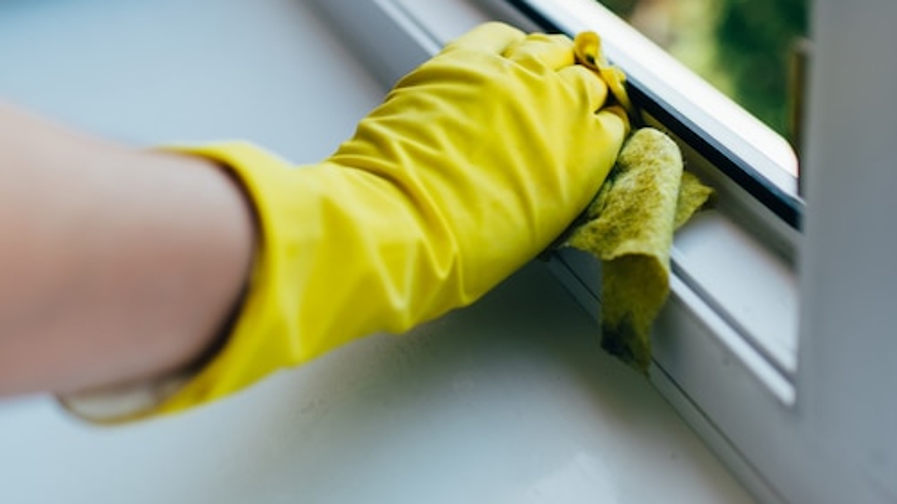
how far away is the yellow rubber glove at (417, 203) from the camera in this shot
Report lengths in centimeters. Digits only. 73.2
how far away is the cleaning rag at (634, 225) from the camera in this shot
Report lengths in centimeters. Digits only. 75.5
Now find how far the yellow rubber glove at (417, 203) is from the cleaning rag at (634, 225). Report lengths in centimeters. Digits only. 9.1
